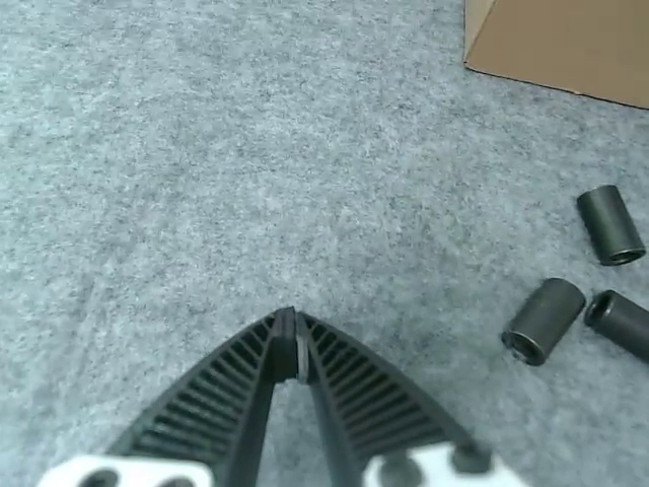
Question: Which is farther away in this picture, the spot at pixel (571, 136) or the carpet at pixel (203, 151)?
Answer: Given the spot at pixel (571, 136) and the carpet at pixel (203, 151), the farther one from the lens is the spot at pixel (571, 136).

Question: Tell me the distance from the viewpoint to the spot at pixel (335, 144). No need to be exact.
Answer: The spot at pixel (335, 144) appears at a camera distance of 23cm.

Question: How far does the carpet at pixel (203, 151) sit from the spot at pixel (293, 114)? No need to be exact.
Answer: distance from the spot at pixel (293, 114) to the carpet at pixel (203, 151) is roughly 5cm

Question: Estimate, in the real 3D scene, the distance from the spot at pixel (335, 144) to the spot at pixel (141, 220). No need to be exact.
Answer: distance from the spot at pixel (335, 144) to the spot at pixel (141, 220) is roughly 10cm

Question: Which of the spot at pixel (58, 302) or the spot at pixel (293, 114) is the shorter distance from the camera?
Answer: Out of the spot at pixel (58, 302) and the spot at pixel (293, 114), closest to the camera is the spot at pixel (58, 302).

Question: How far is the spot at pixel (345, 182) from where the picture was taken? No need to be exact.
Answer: Measured from the camera, the spot at pixel (345, 182) is 22cm away.

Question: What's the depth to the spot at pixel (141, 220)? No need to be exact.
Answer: Relative to the camera, the spot at pixel (141, 220) sits at a depth of 19cm.

